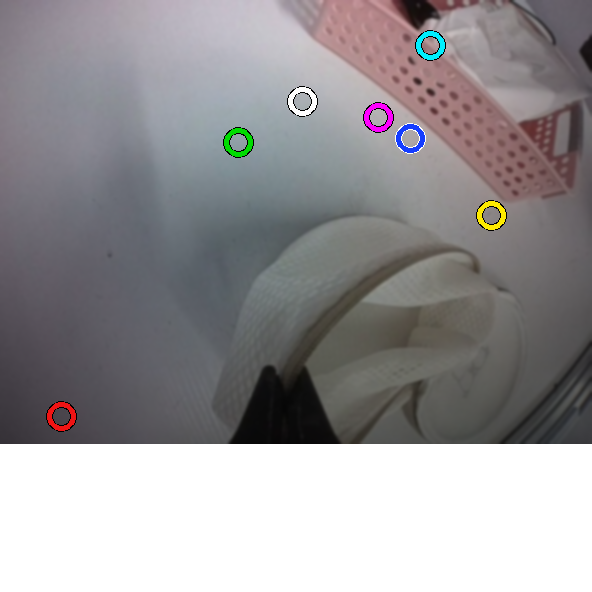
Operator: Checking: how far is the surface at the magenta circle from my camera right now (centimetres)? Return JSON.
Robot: {"estimate_cm": 26.4}
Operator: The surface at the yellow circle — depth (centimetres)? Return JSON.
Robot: {"estimate_cm": 27.3}
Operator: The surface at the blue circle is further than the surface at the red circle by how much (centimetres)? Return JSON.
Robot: {"estimate_cm": 9.9}
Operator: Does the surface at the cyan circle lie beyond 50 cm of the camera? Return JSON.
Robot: {"estimate": false}
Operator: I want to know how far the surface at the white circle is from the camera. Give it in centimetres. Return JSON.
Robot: {"estimate_cm": 25.3}
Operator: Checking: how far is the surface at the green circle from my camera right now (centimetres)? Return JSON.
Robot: {"estimate_cm": 23.5}
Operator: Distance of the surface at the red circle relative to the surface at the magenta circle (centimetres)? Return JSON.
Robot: {"estimate_cm": 36.9}
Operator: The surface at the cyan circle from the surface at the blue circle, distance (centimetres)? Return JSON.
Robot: {"estimate_cm": 9.2}
